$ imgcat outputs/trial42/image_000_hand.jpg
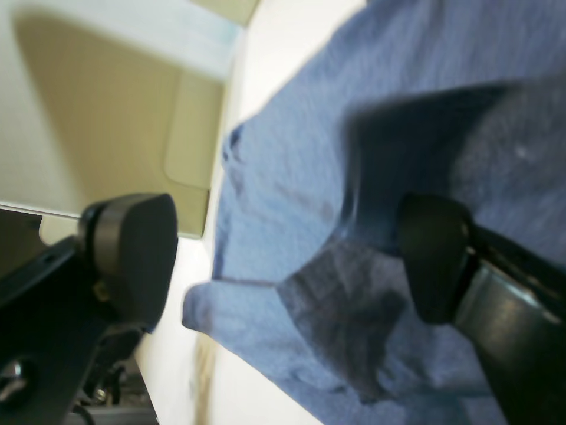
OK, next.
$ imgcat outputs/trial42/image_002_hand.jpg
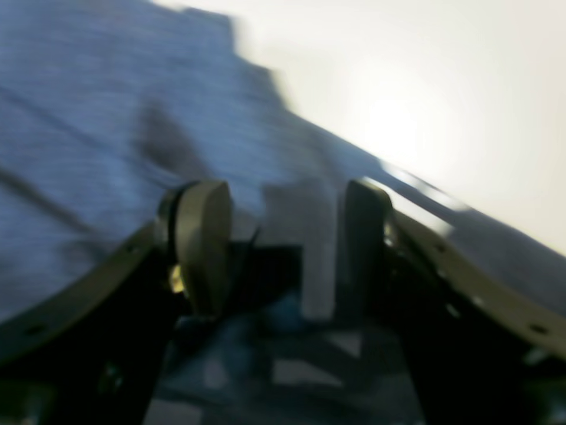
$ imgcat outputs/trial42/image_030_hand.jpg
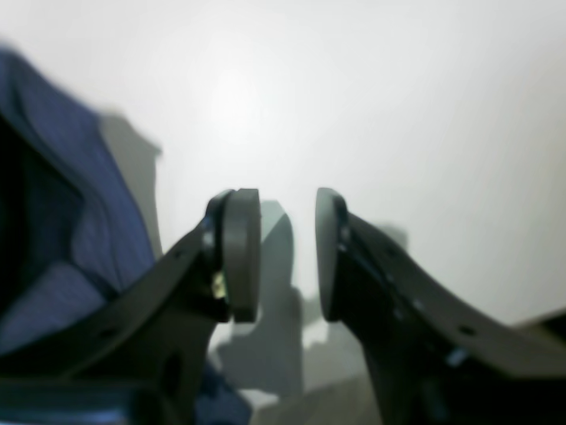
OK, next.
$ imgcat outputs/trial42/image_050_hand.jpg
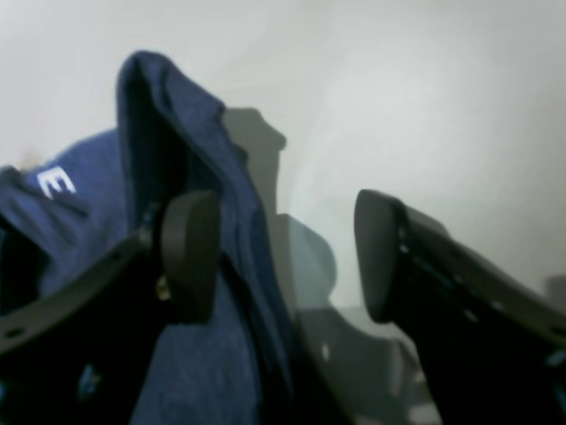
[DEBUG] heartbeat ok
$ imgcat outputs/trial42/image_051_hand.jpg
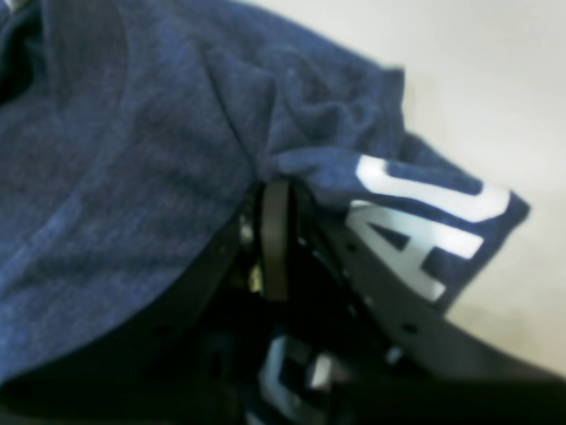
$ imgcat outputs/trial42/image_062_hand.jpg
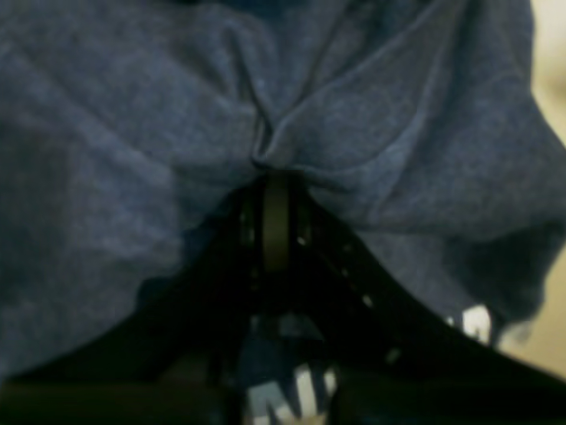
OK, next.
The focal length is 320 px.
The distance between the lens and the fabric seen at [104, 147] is ten centimetres.
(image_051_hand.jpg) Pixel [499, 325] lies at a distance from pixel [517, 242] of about three centimetres.
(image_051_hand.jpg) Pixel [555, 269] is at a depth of nine centimetres.
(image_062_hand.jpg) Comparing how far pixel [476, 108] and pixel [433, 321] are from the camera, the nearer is pixel [433, 321].
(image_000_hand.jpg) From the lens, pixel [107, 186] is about fifty-three centimetres away.
